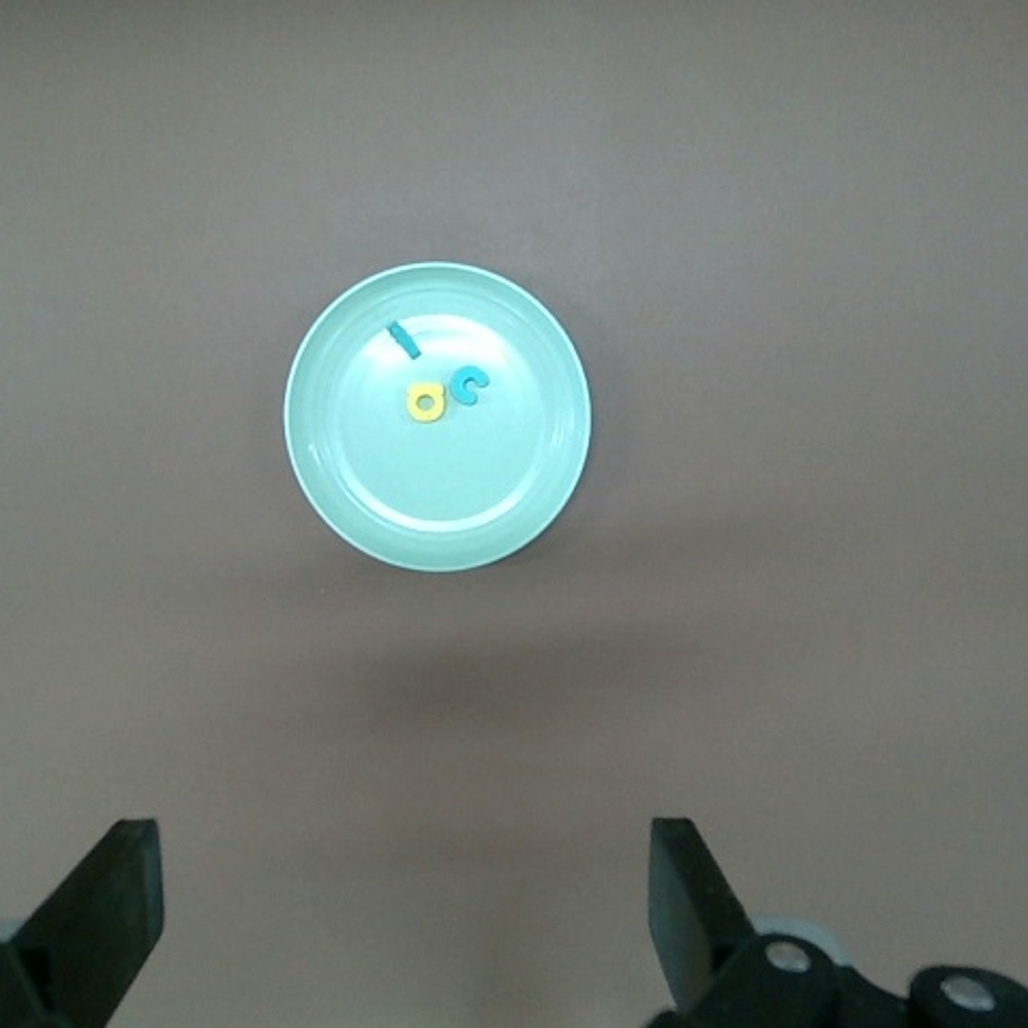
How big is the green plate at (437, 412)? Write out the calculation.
True size ≈ 19.6 cm
Opposite edges: (437, 264), (437, 570)
Apparent size = 570 − 264 = 306 px
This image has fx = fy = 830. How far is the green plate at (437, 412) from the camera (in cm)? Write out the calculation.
Distance from the camera = focal length × true size ÷ apparent size = 830 × 19.6 ÷ 306 = 53.2 cm
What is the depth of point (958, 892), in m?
0.597
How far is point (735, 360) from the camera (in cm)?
54.0
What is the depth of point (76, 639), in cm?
59.5
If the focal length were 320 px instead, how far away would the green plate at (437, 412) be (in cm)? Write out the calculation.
Distance from the camera = focal length × true size ÷ apparent size = 320 × 19.6 ÷ 306 = 20.5 cm
